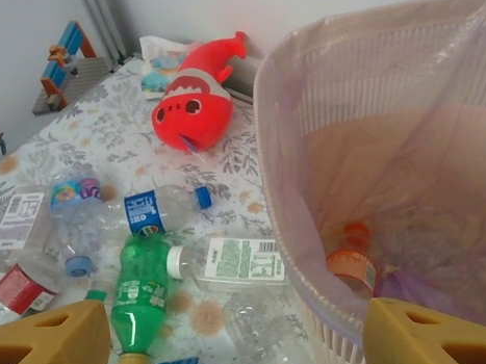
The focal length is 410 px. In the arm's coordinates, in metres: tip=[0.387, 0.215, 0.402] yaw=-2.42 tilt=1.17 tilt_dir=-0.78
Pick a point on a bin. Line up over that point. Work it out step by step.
Bin: at (483, 57)
Going straight down, the gripper lands: below the image
Offset right in the image: about 0.185 m
Offset up in the image: about 0.251 m
Image right, in the arm's axes = (cos(yaw), sin(yaw)) = (cos(-2.42), sin(-2.42)) = (-0.751, -0.661)
Image up, in the arm's axes = (-sin(yaw), cos(yaw)) = (0.661, -0.751)
Move = offset right * image right + offset up * image up = 0.185 * (-0.751, -0.661) + 0.251 * (0.661, -0.751) = (0.027, -0.311) m
Target = tip + move = (0.387, 0.215) + (0.027, -0.311) = (0.414, -0.096) m
Length of the move = sqrt(0.027^2 + (-0.311)^2) = 0.312 m
Lined up before moving (within 0.02 m)? 0.312 >= 0.02, so no
